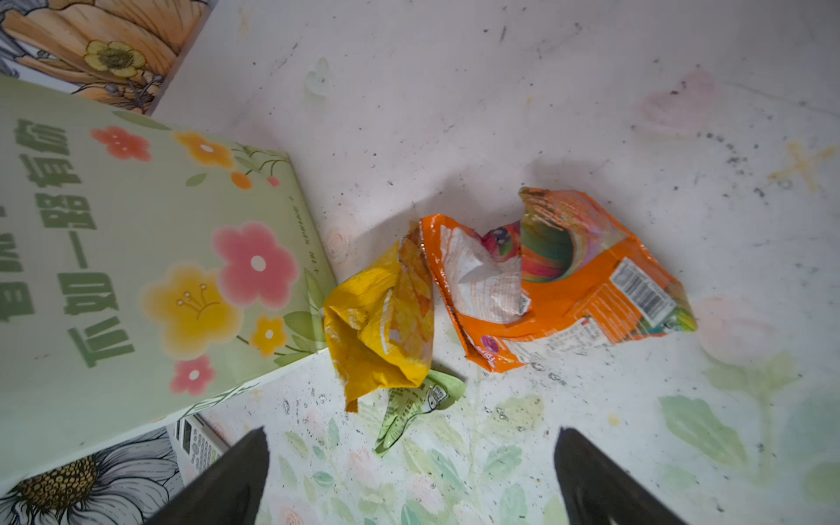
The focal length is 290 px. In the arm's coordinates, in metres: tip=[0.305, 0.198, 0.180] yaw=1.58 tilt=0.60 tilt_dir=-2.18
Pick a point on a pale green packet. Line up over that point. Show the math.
Pale green packet: at (441, 389)
Going straight down, the gripper lands at: (493, 337)
Gap right in the image: about -0.053 m
Gap up in the image: about -0.065 m
Image right, in the arm's axes = (cos(yaw), sin(yaw)) = (cos(1.58), sin(1.58)) = (-0.009, 1.000)
Image up, in the arm's axes = (-sin(yaw), cos(yaw)) = (-1.000, -0.009)
Move = gap right * image right + gap up * image up = -0.053 * (-0.009, 1.000) + (-0.065) * (-1.000, -0.009) = (0.065, -0.052) m
Goal = tip + move = (0.305, 0.198) + (0.065, -0.052) = (0.370, 0.146) m
Distance to move = sqrt(0.065^2 + (-0.052)^2) = 0.083 m
Lined up already (within 0.02 m)? 0.083 >= 0.02, so no
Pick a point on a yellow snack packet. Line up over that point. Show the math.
Yellow snack packet: at (380, 307)
Going straight down, the gripper lands at: (493, 337)
Gap right in the image: about -0.071 m
Gap up in the image: about 0.017 m
Image right, in the arm's axes = (cos(yaw), sin(yaw)) = (cos(1.58), sin(1.58)) = (-0.009, 1.000)
Image up, in the arm's axes = (-sin(yaw), cos(yaw)) = (-1.000, -0.009)
Move = gap right * image right + gap up * image up = -0.071 * (-0.009, 1.000) + 0.017 * (-1.000, -0.009) = (-0.016, -0.071) m
Goal = tip + move = (0.305, 0.198) + (-0.016, -0.071) = (0.289, 0.127) m
Distance to move = sqrt((-0.016)^2 + (-0.071)^2) = 0.073 m
Lined up already (within 0.02 m)? 0.073 >= 0.02, so no
